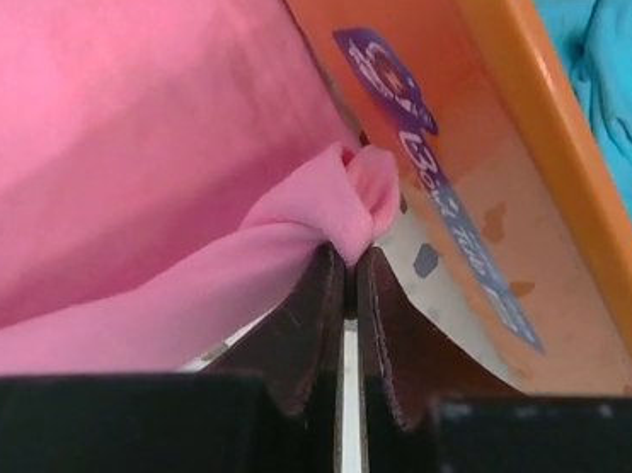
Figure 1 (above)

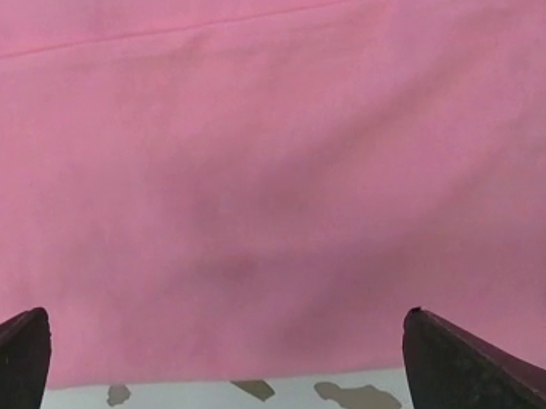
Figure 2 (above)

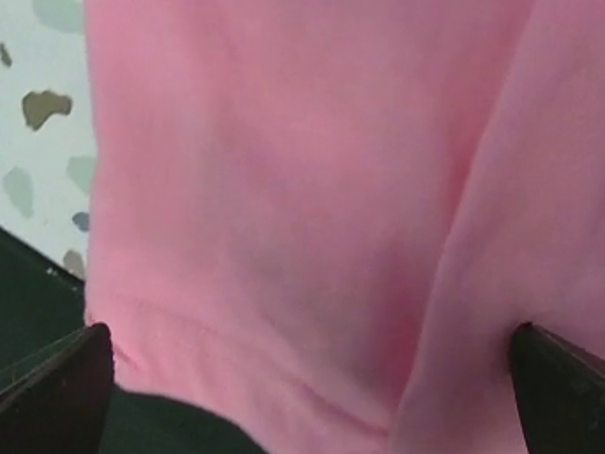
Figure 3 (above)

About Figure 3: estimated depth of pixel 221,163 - 16.2 centimetres
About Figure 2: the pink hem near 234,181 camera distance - 20.7 centimetres
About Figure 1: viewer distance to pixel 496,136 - 13.0 centimetres
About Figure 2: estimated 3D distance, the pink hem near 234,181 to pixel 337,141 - 3.6 centimetres
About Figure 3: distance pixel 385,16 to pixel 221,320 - 8.5 centimetres
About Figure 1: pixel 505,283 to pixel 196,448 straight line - 17.3 centimetres
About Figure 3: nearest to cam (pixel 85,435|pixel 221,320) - pixel 85,435
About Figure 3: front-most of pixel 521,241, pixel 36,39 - pixel 521,241
